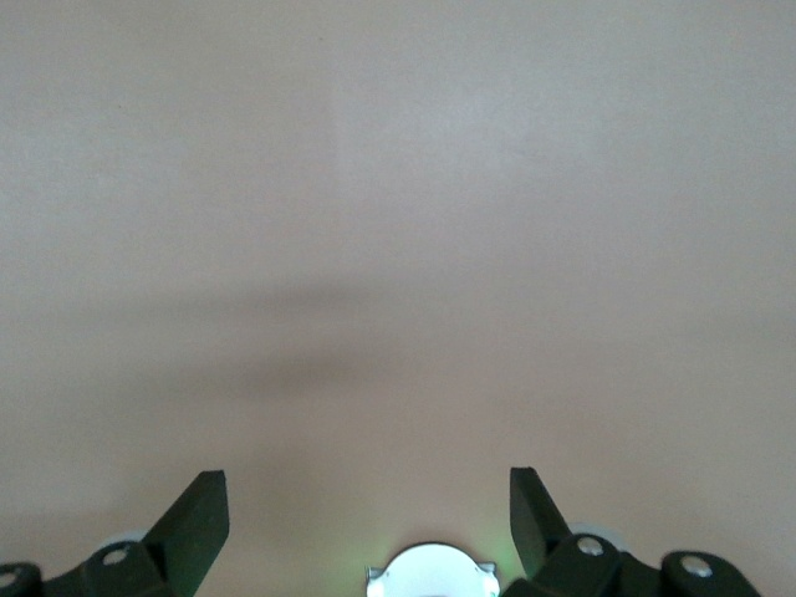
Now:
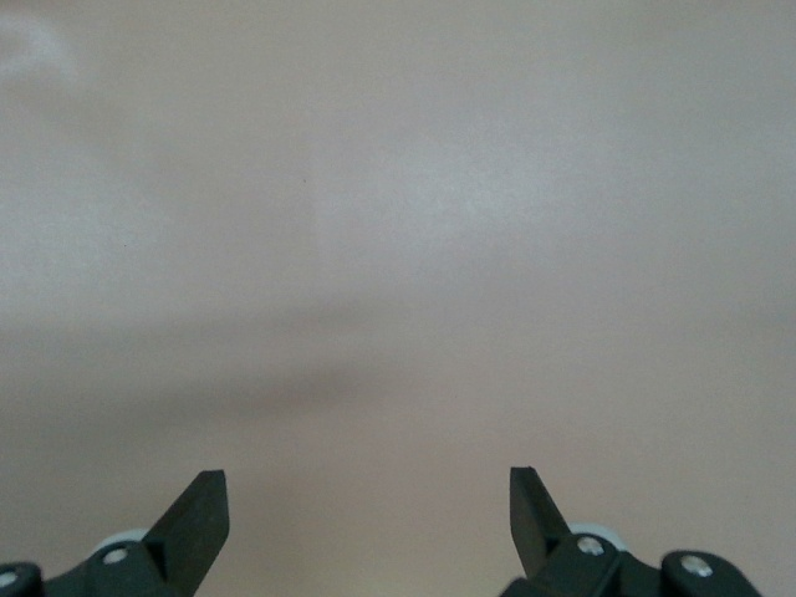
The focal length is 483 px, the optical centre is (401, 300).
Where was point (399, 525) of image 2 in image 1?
[410, 427]
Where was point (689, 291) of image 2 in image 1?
[743, 186]
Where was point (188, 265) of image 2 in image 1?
[190, 132]
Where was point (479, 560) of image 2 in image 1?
[491, 466]
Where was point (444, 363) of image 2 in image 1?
[467, 255]
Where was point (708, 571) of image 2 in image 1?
on the gripper
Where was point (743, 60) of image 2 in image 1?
out of view
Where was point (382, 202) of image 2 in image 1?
[408, 66]
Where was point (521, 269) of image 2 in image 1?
[559, 152]
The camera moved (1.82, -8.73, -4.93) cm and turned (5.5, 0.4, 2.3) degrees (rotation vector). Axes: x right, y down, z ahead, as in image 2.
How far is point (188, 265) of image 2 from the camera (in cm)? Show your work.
Match in image 1: (190, 132)
Lens distortion: small
With the camera's turn undone = (190, 132) rotated by (-5.5, -0.4, -2.3) degrees = (186, 190)
Parallax in y = 190 − 265 = -75 px
Pixels from centre = 190 − 300 = -110 px
Depth = (focal length × move down − pixels from centre × move ahead) ÷ parallax = (483 × (-8.73) − (-110) × (-4.93)) ÷ (-75) = (-4216.59 − 542.3) ÷ (-75) = -4758.89 ÷ (-75) = 63.5 cm
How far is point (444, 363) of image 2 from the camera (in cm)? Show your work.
Match in image 1: (467, 255)
Lens distortion: small
With the camera's turn undone = (467, 255) rotated by (-5.5, -0.4, -2.3) degrees = (462, 299)
Parallax in y = 299 − 363 = -64 px
Pixels from centre = 299 − 300 = -1 px
Depth = (focal length × move down − pixels from centre × move ahead) ÷ parallax = (483 × (-8.73) − (-1) × (-4.93)) ÷ (-64) = (-4216.59 − 4.93) ÷ (-64) = -4221.52 ÷ (-64) = 66.0 cm
